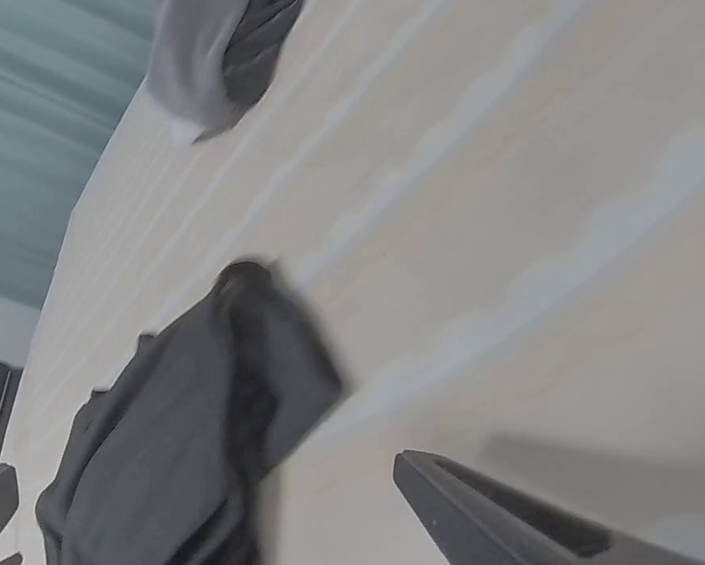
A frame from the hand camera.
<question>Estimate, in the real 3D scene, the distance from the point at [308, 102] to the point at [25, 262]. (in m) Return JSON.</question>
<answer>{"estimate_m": 2.485}</answer>
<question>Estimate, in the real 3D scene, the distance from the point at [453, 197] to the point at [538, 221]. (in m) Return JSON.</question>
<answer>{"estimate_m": 0.036}</answer>
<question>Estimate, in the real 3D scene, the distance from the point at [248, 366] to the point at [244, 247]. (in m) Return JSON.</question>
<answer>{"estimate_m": 0.097}</answer>
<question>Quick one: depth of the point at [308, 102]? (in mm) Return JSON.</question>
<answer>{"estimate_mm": 263}</answer>
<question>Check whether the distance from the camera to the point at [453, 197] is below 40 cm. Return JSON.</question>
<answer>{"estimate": true}</answer>
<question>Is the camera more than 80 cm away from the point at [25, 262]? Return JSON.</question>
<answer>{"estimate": true}</answer>
